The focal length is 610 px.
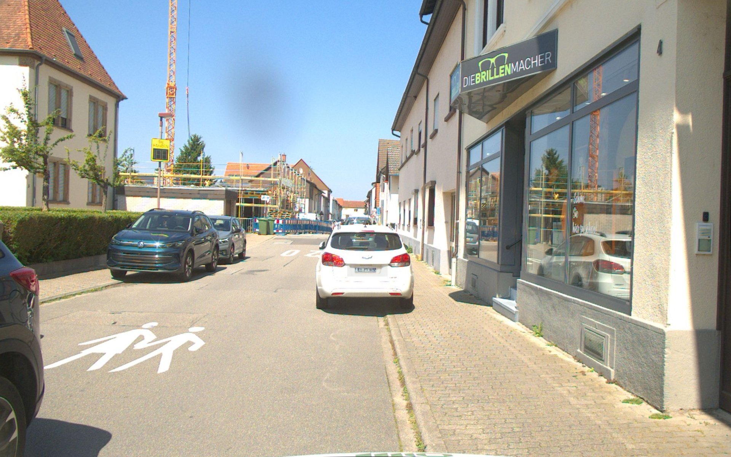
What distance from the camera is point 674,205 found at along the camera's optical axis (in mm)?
5052

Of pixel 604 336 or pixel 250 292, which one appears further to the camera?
pixel 250 292

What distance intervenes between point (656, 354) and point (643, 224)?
1.12 m

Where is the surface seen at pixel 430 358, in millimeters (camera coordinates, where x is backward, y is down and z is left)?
(-7184, 1483, -684)

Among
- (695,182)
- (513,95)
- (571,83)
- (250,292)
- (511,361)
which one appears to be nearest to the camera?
(695,182)

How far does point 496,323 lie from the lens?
9371 millimetres

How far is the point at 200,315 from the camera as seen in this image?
9.86 metres

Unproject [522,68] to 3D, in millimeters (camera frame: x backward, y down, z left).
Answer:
(-8712, -2113, -2141)

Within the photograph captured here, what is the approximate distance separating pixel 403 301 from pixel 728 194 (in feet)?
21.5

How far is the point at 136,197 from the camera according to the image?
34.8m

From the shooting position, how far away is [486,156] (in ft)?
43.0

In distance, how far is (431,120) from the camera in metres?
22.6

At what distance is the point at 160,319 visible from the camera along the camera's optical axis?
9.25 meters

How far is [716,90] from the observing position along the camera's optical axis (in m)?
5.01

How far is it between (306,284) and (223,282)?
2053 millimetres

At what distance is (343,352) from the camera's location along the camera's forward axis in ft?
25.2

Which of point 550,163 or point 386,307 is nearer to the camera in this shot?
point 550,163

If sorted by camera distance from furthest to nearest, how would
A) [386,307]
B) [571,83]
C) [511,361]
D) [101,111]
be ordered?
[101,111]
[386,307]
[571,83]
[511,361]

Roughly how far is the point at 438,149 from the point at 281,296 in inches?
369

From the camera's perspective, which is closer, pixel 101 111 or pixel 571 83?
pixel 571 83

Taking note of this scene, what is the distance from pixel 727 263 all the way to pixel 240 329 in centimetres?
616

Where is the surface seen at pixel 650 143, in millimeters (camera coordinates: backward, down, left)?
(-5479, -691, -2487)

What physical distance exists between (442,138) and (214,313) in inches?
436
